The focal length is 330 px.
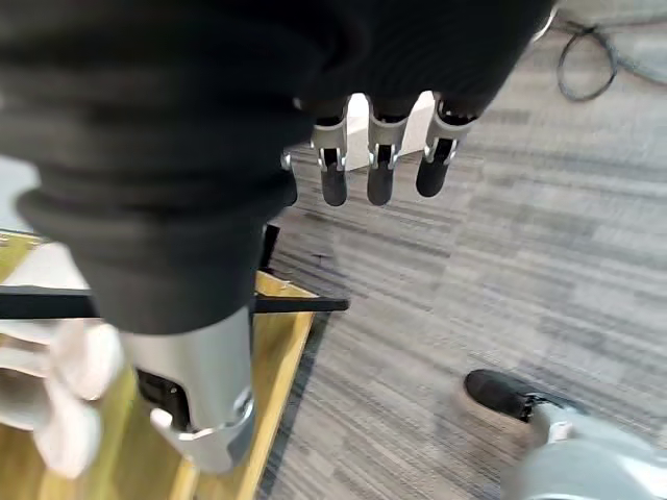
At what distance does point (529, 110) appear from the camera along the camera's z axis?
0.632m

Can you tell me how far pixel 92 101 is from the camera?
0.146ft

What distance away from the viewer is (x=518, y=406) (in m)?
0.532

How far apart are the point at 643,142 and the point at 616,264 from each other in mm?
210

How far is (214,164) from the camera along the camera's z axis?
5.1cm

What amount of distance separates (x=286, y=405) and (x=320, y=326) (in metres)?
0.214

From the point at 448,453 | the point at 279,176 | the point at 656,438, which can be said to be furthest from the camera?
the point at 448,453

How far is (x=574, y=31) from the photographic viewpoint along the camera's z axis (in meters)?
0.606

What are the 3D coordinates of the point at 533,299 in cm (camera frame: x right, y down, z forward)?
(38.9, 6.1, 59.5)

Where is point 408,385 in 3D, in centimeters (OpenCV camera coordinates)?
(18.6, 24.8, 67.8)

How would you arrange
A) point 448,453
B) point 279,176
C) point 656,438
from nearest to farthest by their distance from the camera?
point 279,176 < point 656,438 < point 448,453

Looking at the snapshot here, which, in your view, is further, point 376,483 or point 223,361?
point 376,483

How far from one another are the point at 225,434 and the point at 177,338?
33 millimetres

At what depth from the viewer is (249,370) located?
0.087 m

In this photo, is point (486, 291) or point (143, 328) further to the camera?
point (486, 291)

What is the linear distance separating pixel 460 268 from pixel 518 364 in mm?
200

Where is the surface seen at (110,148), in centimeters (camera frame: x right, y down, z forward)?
(-3.0, -1.7, 4.7)

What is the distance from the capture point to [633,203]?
54.5 centimetres

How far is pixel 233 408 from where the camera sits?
8.4 cm

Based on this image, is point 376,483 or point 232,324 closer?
point 232,324

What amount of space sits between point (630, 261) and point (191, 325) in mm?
717

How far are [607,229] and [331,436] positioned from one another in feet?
2.189

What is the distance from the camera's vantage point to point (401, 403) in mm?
679
